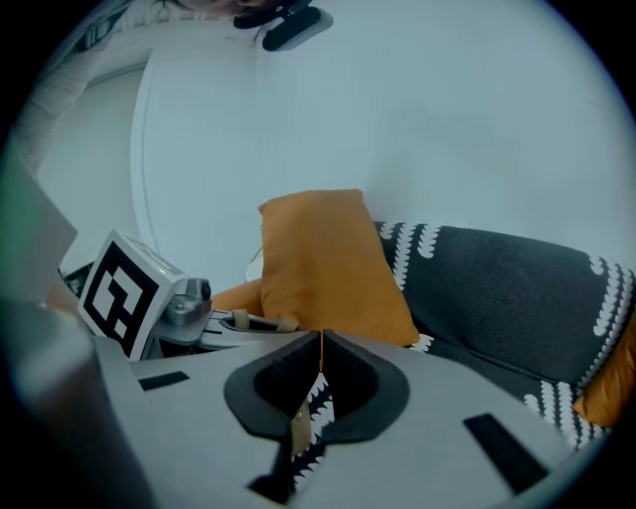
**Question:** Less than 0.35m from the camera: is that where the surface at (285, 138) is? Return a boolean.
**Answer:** False

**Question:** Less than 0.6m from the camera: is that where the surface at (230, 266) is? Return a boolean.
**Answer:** False

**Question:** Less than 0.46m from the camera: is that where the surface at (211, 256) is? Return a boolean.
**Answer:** False

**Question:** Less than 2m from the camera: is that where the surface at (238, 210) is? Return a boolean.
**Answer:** True

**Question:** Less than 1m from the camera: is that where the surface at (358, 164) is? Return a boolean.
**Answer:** True

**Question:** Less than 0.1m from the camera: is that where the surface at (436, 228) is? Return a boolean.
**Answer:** False

